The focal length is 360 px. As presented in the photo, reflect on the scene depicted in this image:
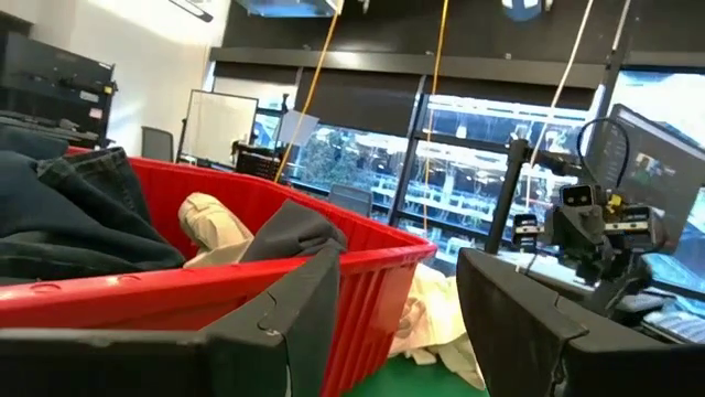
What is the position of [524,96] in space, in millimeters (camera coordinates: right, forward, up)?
(1910, 3997, 1194)

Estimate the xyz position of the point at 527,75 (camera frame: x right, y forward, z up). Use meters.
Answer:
(1.887, 3.896, 1.396)

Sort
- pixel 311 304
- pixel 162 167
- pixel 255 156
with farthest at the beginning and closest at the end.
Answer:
1. pixel 255 156
2. pixel 162 167
3. pixel 311 304

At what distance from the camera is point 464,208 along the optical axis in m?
4.251

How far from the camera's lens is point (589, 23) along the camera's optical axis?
3669mm

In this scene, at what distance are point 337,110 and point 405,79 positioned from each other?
990mm

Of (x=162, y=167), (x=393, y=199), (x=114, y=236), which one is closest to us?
(x=114, y=236)

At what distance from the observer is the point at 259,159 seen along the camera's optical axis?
310.9cm

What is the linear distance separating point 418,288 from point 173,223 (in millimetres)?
481

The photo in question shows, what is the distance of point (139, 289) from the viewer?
7.02 inches

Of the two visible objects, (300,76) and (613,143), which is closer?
(613,143)

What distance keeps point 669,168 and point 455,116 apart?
129.31 inches

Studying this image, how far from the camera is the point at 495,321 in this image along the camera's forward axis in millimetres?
79

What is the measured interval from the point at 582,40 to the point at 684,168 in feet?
10.519

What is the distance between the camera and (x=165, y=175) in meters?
0.623

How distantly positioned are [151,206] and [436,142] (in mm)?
4075

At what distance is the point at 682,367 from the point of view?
0.037m

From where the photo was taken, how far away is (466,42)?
13.580ft

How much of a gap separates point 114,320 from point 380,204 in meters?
4.455

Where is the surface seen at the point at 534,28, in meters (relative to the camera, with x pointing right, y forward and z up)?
(1.963, 3.867, 1.908)

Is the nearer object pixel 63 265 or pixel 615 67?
pixel 63 265

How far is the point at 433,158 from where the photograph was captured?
4.410 metres

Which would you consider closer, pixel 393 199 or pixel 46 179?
pixel 46 179
